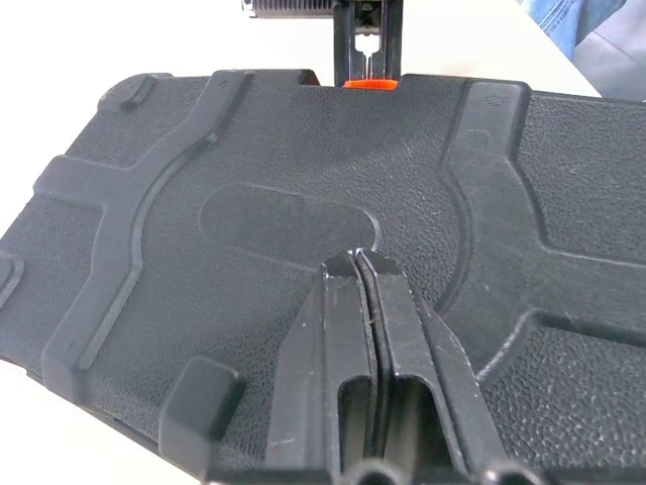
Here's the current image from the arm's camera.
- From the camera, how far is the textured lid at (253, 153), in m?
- ~0.139 m
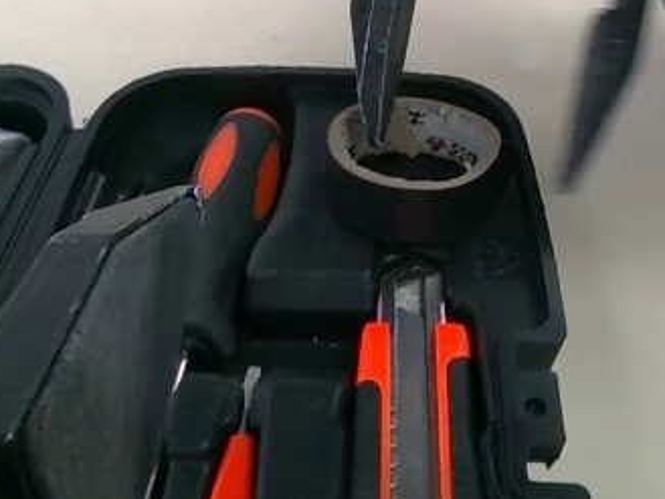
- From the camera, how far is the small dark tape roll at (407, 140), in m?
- ~0.253 m
